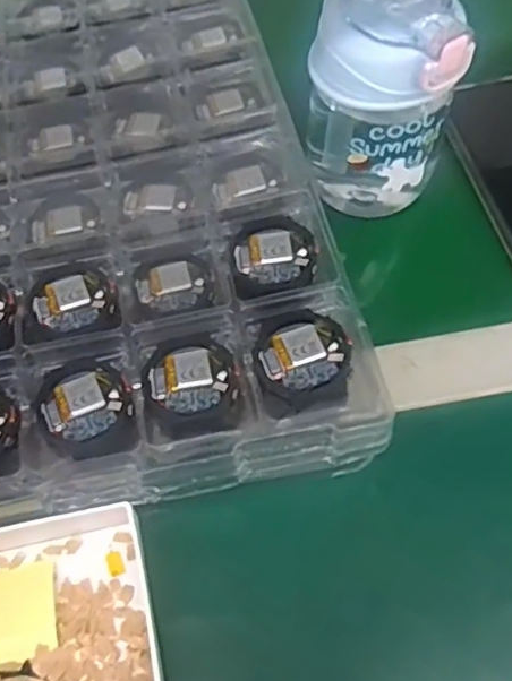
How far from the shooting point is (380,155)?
407mm

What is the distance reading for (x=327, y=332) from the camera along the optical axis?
372 mm

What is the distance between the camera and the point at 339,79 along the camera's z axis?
0.375m

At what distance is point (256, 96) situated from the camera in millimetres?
484

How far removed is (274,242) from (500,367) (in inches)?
5.62

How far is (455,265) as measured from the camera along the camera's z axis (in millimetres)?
506

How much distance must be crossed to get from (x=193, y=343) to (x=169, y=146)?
0.166 meters

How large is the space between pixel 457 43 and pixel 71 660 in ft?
1.131

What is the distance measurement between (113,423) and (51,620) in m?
0.099

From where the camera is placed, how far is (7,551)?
13.80 inches

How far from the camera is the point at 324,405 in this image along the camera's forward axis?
1.138ft

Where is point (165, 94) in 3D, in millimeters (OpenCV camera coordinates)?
(-66, -177, 497)

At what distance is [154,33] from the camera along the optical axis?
0.527 m

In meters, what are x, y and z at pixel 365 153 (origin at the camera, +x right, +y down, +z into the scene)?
(0.060, -0.107, 0.406)

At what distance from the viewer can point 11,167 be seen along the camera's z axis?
45.0cm

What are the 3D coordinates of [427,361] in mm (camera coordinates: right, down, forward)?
(94, 11, 409)

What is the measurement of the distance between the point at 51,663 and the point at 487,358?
0.915 feet
